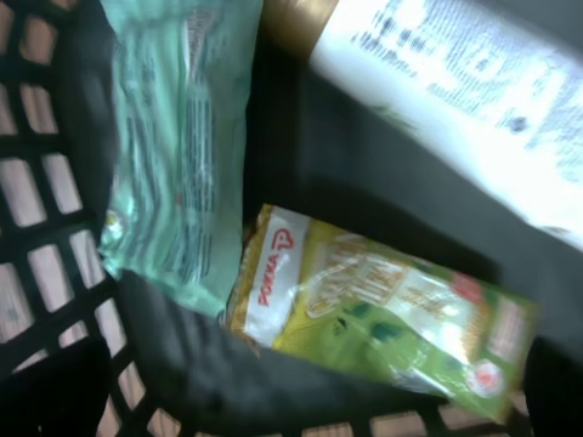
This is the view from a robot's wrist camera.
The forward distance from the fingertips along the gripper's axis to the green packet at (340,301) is 6.1 cm.
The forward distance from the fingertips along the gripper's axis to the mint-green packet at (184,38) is 9.0 cm.
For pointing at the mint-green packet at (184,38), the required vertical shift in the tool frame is up.
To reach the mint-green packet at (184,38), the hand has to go left.
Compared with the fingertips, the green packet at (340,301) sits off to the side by 1.3 cm right.
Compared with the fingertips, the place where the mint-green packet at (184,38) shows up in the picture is higher.
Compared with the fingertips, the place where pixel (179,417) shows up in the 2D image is lower.
